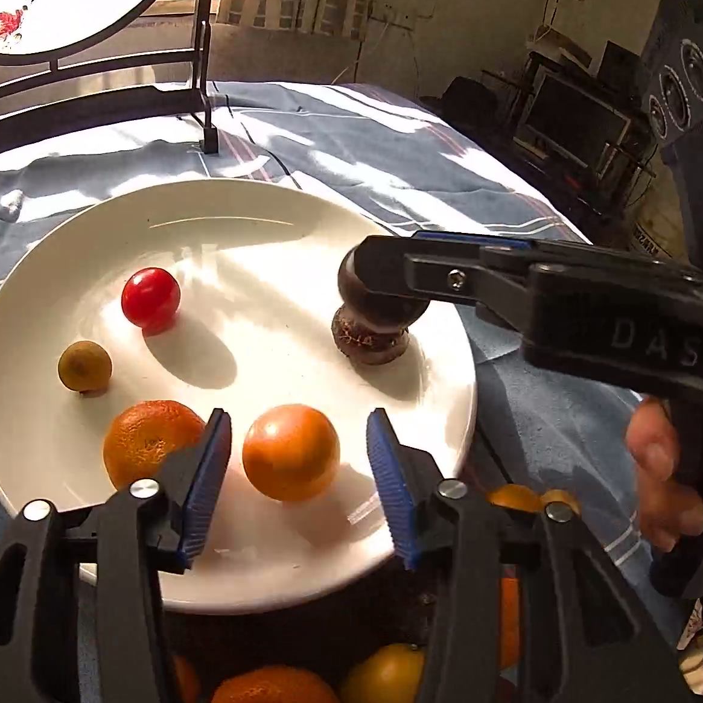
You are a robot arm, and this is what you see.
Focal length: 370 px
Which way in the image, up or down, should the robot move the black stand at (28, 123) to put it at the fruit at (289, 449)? down
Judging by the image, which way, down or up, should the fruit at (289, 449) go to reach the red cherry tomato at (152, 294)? up
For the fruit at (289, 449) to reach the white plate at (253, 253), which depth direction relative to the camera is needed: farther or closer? farther
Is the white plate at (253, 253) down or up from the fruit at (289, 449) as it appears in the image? up
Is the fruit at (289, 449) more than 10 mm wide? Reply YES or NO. YES
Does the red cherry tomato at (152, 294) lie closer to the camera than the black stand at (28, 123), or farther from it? closer
